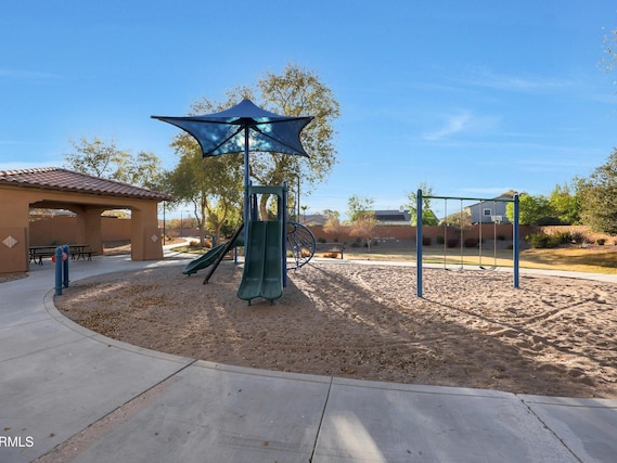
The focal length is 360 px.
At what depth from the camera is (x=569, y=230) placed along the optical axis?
31769 mm

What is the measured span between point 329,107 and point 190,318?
2079 cm

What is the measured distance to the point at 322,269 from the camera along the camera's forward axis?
1386cm

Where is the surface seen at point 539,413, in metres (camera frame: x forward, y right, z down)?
(3.16, 2.02, 1.60)

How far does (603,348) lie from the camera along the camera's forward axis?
16.5ft

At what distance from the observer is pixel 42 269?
14.0m

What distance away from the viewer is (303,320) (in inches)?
250

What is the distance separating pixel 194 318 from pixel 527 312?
6.34 m

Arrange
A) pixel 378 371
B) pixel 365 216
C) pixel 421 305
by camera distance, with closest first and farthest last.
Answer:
1. pixel 378 371
2. pixel 421 305
3. pixel 365 216

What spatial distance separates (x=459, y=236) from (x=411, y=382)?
3623 cm

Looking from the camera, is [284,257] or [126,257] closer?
[284,257]

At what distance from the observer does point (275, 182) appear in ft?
79.0

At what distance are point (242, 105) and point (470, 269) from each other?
10988 mm

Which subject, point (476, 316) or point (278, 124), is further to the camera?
point (278, 124)

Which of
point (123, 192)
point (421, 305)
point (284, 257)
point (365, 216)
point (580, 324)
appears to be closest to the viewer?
point (580, 324)

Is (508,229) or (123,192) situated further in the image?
(508,229)

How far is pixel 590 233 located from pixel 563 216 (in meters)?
18.2

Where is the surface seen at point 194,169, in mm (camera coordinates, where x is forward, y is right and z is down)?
(25282, -8154, -4420)

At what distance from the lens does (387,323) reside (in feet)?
20.2

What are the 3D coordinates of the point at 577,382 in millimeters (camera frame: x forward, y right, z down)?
(3913, 2914, 1635)

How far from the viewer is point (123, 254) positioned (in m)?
22.2

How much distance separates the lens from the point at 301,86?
947 inches

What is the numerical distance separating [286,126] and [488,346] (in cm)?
804
